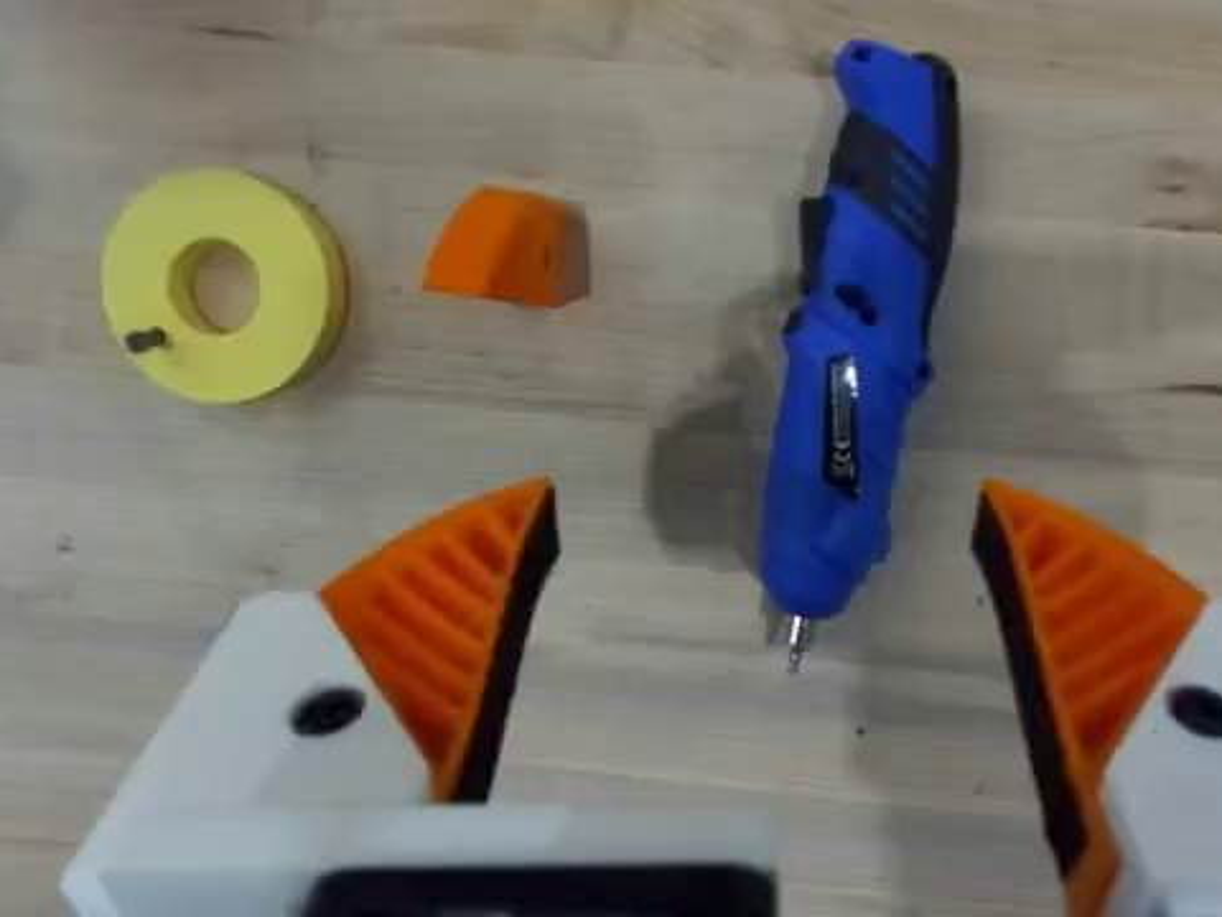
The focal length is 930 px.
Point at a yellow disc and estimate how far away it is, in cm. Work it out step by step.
Position in the image: (204, 205)
Endpoints: (103, 285), (344, 285)
Size in the image = 344 - 103 = 241 px
Physical size ≈ 9.2 cm
Depth = focal length × physical size / size in the image = 930 × 9.2 / 241 = 35.5 cm
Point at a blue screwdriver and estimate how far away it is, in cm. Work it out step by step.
Position in the image: (877, 225)
Endpoints: (826, 618), (897, 52)
Size in the image = √((897 - 826)² + (618 - 52)²) = 570 px
Physical size ≈ 20.1 cm
Depth = focal length × physical size / size in the image = 930 × 20.1 / 570 = 32.8 cm
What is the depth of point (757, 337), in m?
0.37
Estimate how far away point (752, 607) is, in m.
0.38
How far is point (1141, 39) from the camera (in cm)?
34.9
